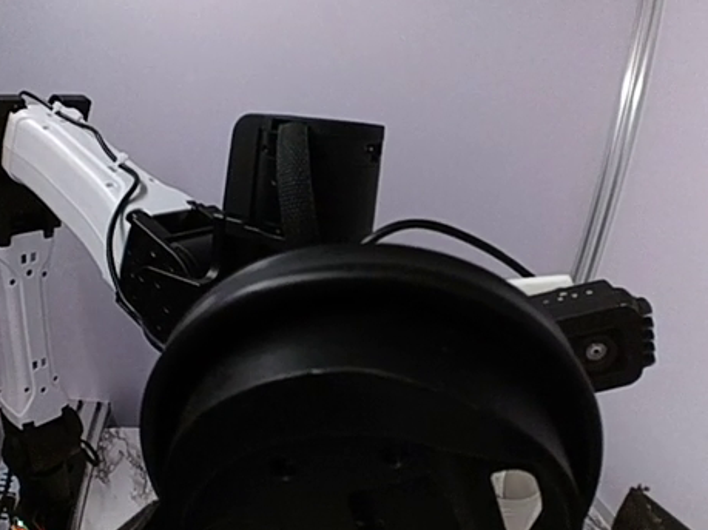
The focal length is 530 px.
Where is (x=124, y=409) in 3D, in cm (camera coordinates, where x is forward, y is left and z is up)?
(75.4, 35.8, -22.1)

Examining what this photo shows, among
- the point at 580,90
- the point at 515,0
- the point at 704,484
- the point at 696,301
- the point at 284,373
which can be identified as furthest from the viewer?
the point at 580,90

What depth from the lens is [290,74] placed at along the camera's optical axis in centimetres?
65.2

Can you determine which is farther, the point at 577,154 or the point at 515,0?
the point at 577,154

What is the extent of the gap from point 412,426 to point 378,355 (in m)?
0.011

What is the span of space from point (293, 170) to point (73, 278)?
59.7 cm

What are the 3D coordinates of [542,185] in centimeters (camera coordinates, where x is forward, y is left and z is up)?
(78.9, -29.2, 12.5)

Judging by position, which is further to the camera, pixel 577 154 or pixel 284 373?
pixel 577 154

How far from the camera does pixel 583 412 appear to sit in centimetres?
8.0

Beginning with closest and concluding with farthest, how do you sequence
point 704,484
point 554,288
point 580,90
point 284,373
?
1. point 284,373
2. point 554,288
3. point 704,484
4. point 580,90

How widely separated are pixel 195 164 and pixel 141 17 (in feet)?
0.671

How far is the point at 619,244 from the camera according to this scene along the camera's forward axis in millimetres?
785

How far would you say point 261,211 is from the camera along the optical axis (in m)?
0.244

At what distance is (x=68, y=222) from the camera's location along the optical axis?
320mm

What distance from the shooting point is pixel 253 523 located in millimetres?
83

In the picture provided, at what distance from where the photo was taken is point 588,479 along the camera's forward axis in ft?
0.265

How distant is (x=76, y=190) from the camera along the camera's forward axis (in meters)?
0.312

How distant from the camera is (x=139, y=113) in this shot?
2.047ft

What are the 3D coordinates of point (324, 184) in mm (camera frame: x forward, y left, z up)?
(223, 12, 34)

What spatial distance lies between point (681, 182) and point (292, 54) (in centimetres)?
57.3

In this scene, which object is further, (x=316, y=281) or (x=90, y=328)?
(x=90, y=328)

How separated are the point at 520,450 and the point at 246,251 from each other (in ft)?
0.651

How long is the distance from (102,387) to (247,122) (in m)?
0.647
